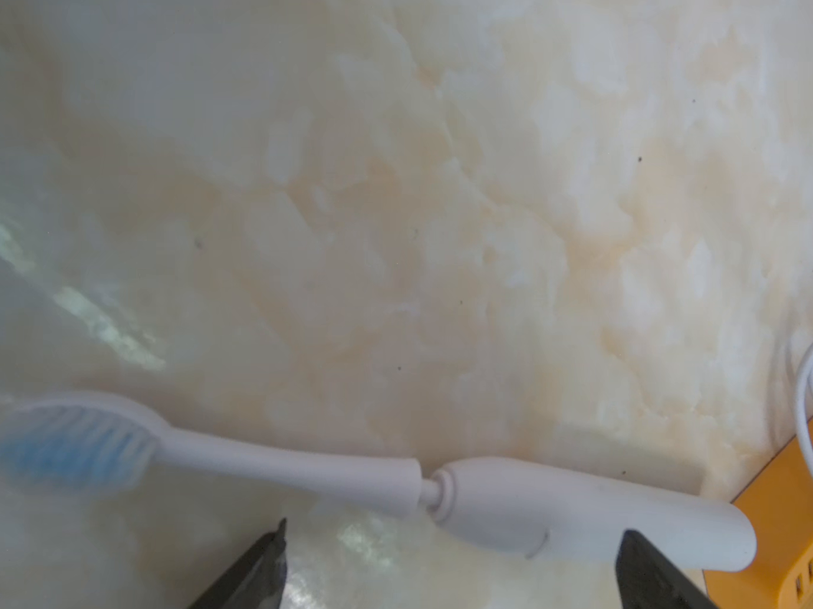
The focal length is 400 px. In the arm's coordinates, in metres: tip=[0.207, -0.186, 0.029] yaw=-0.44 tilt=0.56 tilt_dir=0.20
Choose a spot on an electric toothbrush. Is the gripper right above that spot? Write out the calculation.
Electric toothbrush: pixel (503, 506)
Where the gripper would land: (432, 525)
Gap right in the image ~ 0.018 m
Gap up in the image ~ 0.004 m
Image right, in the arm's axes = (cos(yaw), sin(yaw)) = (cos(-0.44), sin(-0.44)) = (0.905, -0.426)
Image up, in the arm's axes = (-sin(yaw), cos(yaw)) = (0.426, 0.905)
Move = gap right * image right + gap up * image up = 0.018 * (0.905, -0.426) + 0.004 * (0.426, 0.905) = (0.018, -0.004) m
New position = tip + move = (0.207, -0.186) + (0.018, -0.004) = (0.225, -0.190) m
Length of the move = sqrt(0.018**2 + (-0.004)**2) = 0.018 m
Lined up (within 0.02 m)? 0.018 < 0.02, so yes
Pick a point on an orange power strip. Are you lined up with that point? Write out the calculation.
Orange power strip: pixel (774, 493)
Where the gripper would land: (432, 525)
Gap right in the image ~ 0.173 m
Gap up in the image ~ -0.034 m (measured in the arm's xy plane; from this camera angle, the point appears above the landing spot)
Image right, in the arm's axes = (cos(yaw), sin(yaw)) = (cos(-0.44), sin(-0.44)) = (0.905, -0.426)
Image up, in the arm's axes = (-sin(yaw), cos(yaw)) = (0.426, 0.905)
Move = gap right * image right + gap up * image up = 0.173 * (0.905, -0.426) + (-0.034) * (0.426, 0.905) = (0.142, -0.104) m
New position = tip + move = (0.207, -0.186) + (0.142, -0.104) = (0.349, -0.290) m
Length of the move = sqrt(0.142**2 + (-0.104)**2) = 0.176 m
Lined up (within 0.02 m)? 0.176 >= 0.02, so no
